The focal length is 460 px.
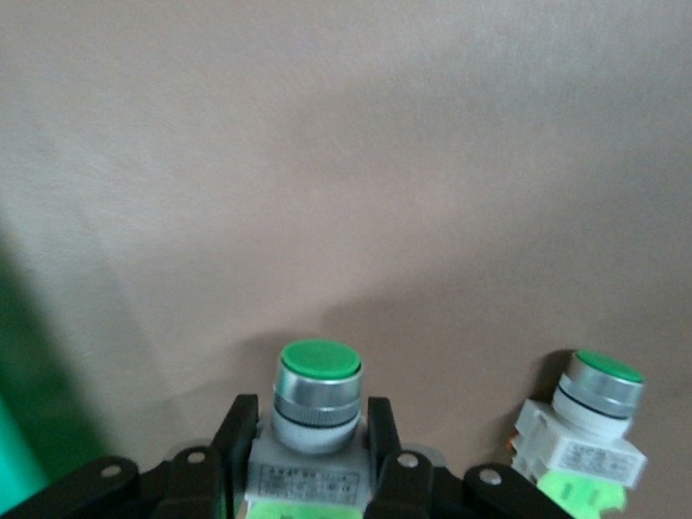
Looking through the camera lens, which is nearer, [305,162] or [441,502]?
[441,502]

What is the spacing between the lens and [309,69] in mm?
162

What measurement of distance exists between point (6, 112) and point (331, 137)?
113mm

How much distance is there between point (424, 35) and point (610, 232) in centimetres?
10.6

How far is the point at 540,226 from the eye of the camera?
181mm

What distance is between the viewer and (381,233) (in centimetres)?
17.7

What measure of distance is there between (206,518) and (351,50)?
14.7 centimetres

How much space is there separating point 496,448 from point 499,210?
0.346ft

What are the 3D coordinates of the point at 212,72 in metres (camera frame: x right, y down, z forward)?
(-0.046, -0.065, 0.160)

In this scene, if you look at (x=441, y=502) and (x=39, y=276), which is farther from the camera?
(x=39, y=276)

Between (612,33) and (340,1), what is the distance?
99mm

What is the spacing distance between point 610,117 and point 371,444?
0.483 ft

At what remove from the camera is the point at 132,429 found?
7.33 inches

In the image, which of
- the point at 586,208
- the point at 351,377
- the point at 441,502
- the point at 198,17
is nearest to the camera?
the point at 441,502

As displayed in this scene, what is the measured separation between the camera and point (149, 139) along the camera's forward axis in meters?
0.163

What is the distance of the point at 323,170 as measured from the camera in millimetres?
170

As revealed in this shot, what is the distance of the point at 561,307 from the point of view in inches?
7.47

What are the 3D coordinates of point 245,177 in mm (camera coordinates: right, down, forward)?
(-37, -30, 169)

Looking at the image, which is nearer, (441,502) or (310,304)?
(441,502)

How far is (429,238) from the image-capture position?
179 millimetres

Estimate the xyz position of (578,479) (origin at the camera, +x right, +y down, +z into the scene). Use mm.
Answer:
(89, 84, 175)

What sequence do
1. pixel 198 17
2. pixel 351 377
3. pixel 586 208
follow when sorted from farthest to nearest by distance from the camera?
pixel 586 208, pixel 198 17, pixel 351 377

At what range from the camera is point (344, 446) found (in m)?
0.140
